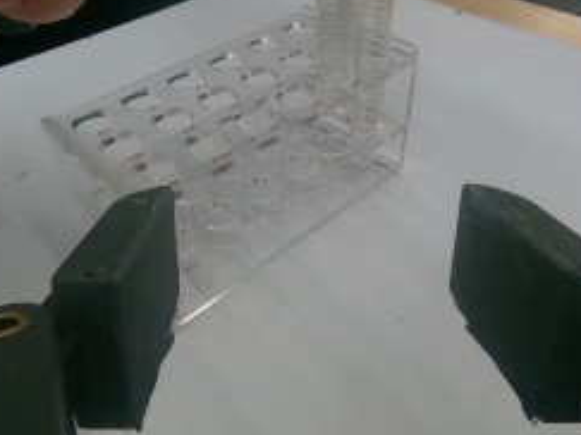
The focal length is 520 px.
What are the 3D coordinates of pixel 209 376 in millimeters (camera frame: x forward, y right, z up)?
(207, -33, -64)

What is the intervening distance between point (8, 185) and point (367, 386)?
236 mm

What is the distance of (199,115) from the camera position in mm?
221

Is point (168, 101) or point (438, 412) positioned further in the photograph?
point (168, 101)

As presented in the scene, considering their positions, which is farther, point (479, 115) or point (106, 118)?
point (479, 115)

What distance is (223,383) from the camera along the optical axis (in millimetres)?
204

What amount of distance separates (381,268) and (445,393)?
0.066 metres

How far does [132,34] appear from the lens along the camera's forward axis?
0.445 metres

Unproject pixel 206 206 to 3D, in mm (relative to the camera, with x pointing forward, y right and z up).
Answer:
(205, -33, 4)

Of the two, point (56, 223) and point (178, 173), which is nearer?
point (178, 173)

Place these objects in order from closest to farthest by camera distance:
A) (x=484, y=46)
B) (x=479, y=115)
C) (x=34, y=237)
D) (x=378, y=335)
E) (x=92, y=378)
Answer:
1. (x=92, y=378)
2. (x=378, y=335)
3. (x=34, y=237)
4. (x=479, y=115)
5. (x=484, y=46)

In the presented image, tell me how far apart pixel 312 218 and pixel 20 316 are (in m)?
0.198

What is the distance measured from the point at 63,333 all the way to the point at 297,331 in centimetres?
15.6

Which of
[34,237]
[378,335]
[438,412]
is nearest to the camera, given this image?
[438,412]

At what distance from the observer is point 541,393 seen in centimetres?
7.9

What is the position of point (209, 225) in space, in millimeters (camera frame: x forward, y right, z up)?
(216, -34, -4)

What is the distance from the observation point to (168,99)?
231 mm

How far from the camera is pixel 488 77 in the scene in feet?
1.201

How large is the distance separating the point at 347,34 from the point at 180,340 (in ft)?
0.494

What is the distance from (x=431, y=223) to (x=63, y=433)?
234 millimetres

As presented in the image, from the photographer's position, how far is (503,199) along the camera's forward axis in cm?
9.5

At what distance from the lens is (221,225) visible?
22.2cm

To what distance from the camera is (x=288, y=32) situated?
10.87 inches
